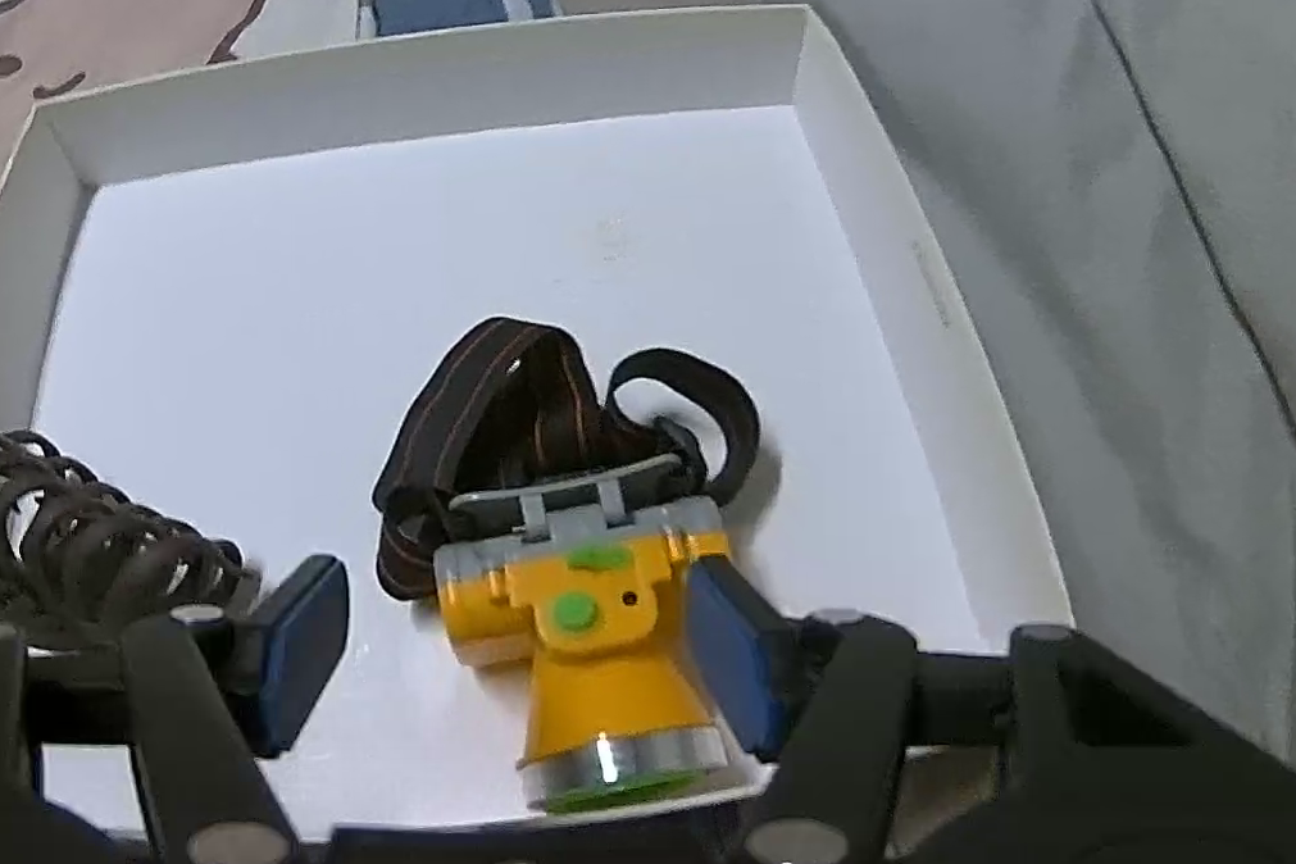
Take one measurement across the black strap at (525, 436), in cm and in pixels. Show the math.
Real size ≈ 10.3 cm
Endpoints: (376, 484), (725, 373)
Size in the image = √((725 - 376)² + (484 - 373)²) = 366 px
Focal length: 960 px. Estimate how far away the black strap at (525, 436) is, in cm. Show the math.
Depth = focal length × real size / size in the image = 960 × 10.3 / 366 = 27.0 cm
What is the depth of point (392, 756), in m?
0.248
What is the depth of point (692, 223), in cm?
35.1
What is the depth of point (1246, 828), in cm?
4.7
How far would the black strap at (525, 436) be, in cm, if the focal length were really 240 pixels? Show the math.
Depth = focal length × real size / size in the image = 240 × 10.3 / 366 = 6.8 cm
